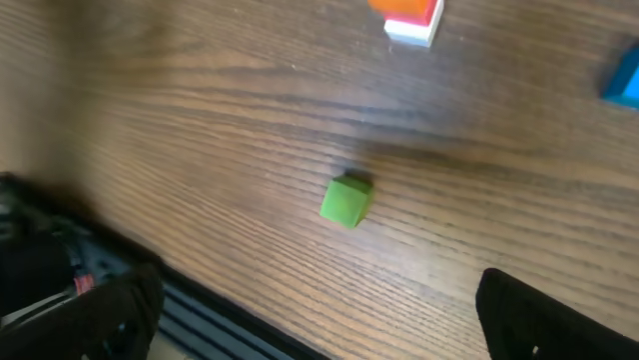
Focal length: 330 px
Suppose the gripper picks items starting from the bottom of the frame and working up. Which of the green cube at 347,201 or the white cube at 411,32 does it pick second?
the white cube

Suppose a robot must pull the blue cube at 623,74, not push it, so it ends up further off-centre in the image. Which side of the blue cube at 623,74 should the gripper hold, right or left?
right

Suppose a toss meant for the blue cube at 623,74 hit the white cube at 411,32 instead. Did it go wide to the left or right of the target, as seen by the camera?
left

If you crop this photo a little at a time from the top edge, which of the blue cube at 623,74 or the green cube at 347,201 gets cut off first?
the blue cube

